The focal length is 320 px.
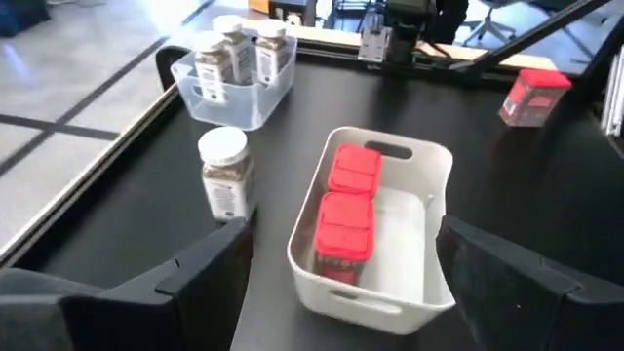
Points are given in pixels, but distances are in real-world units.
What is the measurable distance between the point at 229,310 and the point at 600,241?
1.531 feet

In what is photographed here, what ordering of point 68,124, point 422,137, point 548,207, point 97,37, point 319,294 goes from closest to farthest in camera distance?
point 319,294
point 548,207
point 422,137
point 68,124
point 97,37

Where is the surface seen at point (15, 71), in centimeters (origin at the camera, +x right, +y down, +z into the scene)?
(-200.2, -71.4, 208.9)

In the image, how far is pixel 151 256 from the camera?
0.333 metres

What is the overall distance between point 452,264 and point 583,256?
1.249 feet

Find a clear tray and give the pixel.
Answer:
[234, 102]

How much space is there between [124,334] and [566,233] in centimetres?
47.5

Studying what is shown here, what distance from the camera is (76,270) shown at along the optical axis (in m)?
0.317

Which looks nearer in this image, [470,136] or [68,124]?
[470,136]

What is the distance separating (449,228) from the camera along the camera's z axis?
0.314 feet

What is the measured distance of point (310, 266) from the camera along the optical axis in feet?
1.018

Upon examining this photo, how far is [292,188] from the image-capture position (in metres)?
0.412

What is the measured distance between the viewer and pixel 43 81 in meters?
2.020

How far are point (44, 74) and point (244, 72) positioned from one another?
2351 millimetres

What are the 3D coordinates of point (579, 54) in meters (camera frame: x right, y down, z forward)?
(2.149, -1.011, 2.536)

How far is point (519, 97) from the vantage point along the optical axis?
51.2cm

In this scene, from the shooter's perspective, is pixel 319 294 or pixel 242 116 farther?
pixel 242 116

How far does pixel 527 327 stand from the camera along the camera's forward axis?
0.066 meters
